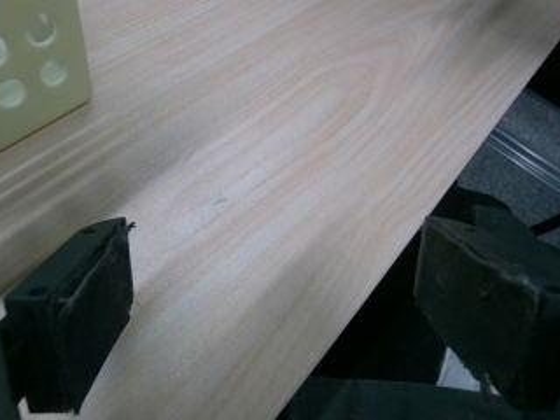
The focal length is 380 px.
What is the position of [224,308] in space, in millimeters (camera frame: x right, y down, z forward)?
(-17, 30, 114)

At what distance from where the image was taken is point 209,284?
0.116m

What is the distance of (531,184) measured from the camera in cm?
111.4

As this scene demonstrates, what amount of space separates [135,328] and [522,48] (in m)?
0.249

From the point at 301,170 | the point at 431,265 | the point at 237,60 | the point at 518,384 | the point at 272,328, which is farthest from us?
the point at 237,60

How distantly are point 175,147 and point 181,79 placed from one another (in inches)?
1.42

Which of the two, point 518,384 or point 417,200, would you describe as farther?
point 417,200

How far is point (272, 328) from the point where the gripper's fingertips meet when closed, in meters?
0.028

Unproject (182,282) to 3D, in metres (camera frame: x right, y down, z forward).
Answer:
(-0.030, 0.022, 0.114)

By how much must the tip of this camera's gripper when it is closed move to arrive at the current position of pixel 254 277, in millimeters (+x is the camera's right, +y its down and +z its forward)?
(-7, 14, 7)

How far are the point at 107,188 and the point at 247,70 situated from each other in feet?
0.269

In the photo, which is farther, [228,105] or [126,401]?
[228,105]

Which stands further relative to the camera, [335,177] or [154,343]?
[335,177]

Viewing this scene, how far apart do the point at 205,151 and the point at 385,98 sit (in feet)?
0.295

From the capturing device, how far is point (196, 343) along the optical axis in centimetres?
10.7

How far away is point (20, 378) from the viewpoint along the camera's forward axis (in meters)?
0.057

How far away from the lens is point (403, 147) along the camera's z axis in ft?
0.546

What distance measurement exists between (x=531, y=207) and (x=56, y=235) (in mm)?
1211

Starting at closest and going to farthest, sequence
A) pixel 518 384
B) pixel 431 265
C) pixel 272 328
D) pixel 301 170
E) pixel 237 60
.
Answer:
pixel 518 384 → pixel 431 265 → pixel 272 328 → pixel 301 170 → pixel 237 60

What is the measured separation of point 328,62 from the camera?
18.3cm

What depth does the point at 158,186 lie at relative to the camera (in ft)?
0.421

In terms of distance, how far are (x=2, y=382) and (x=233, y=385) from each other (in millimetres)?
67

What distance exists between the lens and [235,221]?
0.129 meters

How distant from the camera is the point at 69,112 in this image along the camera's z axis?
134 millimetres

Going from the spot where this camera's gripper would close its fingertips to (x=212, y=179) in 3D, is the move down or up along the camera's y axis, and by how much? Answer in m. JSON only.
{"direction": "up", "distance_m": 0.019}

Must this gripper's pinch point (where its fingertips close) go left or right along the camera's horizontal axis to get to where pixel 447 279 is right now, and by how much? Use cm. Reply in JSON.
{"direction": "right", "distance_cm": 3.7}

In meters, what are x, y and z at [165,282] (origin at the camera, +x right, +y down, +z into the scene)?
(-0.035, 0.022, 0.113)
